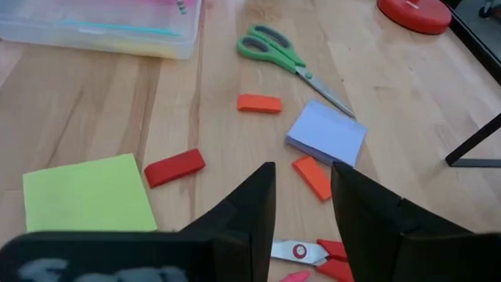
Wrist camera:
Would moving the orange block at pixel (252,103) rightward in the camera view bring it horizontally closer to the red block at pixel (173,167)?
Options: yes | no
=> no
Which of the orange block at pixel (252,103) or the red scissors sits with a smaller gap to the image's upper border?
Options: the red scissors | the orange block
=> the orange block
